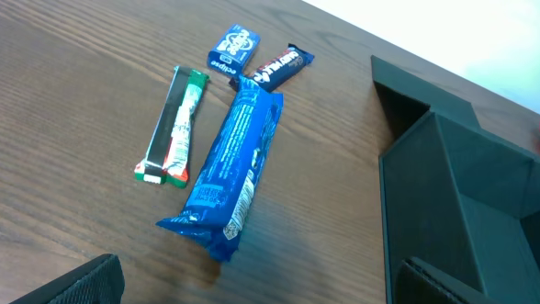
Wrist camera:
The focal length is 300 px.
### Suppose a radar at the camera lens pinged once. Would the echo off the long blue packet at (210, 219) arrive after the echo off the small blue packet at (229, 56)?
No.

### Scanning the photo from top to bottom, which of the long blue packet at (210, 219) or the small blue packet at (229, 56) would you reach last?
The long blue packet.

